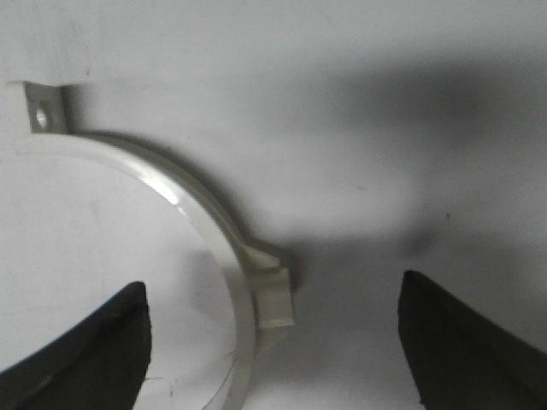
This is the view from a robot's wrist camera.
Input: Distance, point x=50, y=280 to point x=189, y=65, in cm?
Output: 9.2 cm
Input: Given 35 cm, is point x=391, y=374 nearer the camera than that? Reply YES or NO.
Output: YES
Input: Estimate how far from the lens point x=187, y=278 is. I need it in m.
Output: 0.152 m
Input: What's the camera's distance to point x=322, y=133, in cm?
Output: 14.5 cm
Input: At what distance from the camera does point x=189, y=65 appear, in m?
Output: 0.143 m
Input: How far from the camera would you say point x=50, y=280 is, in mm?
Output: 153 mm
